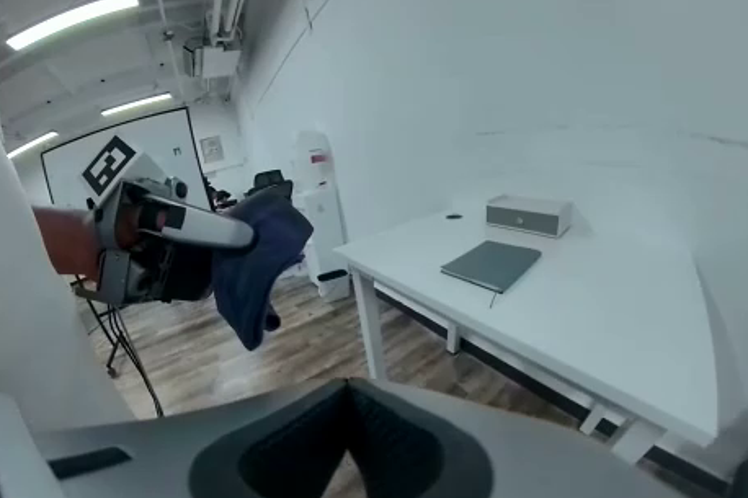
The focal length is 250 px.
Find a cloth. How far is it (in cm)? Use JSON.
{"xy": [244, 276], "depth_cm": 19.0}
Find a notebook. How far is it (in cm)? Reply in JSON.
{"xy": [495, 265], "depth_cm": 48.4}
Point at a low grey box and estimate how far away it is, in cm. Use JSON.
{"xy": [538, 216], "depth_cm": 59.0}
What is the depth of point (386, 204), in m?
1.38
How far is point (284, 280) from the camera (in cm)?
223.9
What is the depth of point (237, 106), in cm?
361.7
